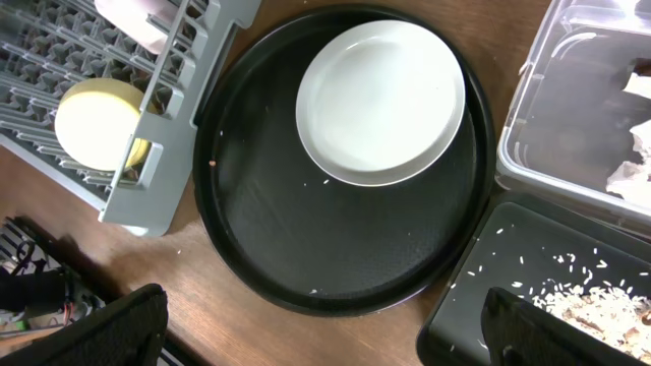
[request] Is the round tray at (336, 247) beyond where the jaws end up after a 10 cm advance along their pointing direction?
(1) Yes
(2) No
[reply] 1
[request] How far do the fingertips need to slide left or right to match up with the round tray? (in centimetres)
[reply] 1.4 cm right
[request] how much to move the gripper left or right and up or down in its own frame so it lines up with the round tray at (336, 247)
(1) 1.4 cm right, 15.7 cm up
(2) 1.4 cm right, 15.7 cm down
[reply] 2
